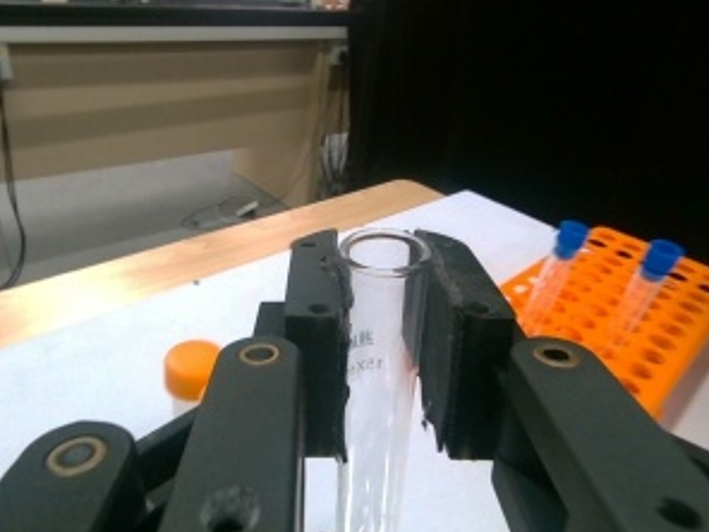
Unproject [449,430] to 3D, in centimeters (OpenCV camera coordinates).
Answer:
(1.6, 2.7, 8.7)

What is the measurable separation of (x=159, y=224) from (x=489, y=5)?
1292mm

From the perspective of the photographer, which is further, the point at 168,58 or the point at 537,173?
the point at 168,58

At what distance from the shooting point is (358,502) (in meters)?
0.11

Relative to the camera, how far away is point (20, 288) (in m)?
0.42

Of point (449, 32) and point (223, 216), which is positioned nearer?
point (449, 32)

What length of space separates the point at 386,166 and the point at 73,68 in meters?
0.89

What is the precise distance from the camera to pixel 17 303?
0.41 meters

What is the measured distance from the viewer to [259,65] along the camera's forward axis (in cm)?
166.1

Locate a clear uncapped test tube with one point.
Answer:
[379, 367]

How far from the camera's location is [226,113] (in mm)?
1670

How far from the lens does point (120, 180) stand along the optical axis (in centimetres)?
214.6

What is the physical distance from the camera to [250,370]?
0.231 ft

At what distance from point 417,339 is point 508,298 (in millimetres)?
304

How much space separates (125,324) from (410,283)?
1.094 ft

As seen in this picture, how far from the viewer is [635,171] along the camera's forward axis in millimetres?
1094

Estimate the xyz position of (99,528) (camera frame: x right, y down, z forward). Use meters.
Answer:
(-0.025, 0.026, 0.049)

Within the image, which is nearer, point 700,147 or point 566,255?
point 566,255
